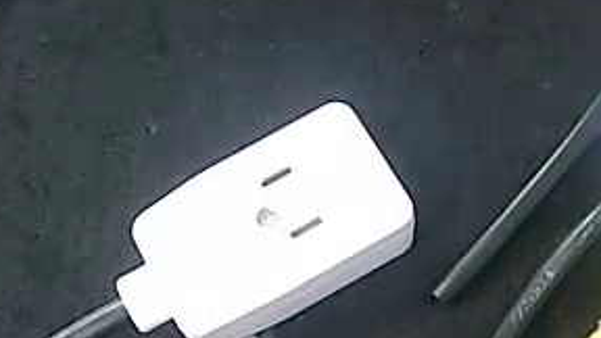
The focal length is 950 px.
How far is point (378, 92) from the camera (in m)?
0.205
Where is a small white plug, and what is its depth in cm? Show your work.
Position in the image: (305, 211)
Edges: (128, 310), (389, 165)
Span in pixels = √((389 - 128)² + (310 - 165)²) = 299 px
Physical span ≈ 5.6 cm
Distance from the camera = focal length × physical span / span in pixels = 950 × 5.6 / 299 = 17.8 cm
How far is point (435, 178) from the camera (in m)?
0.197
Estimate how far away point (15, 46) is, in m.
0.221
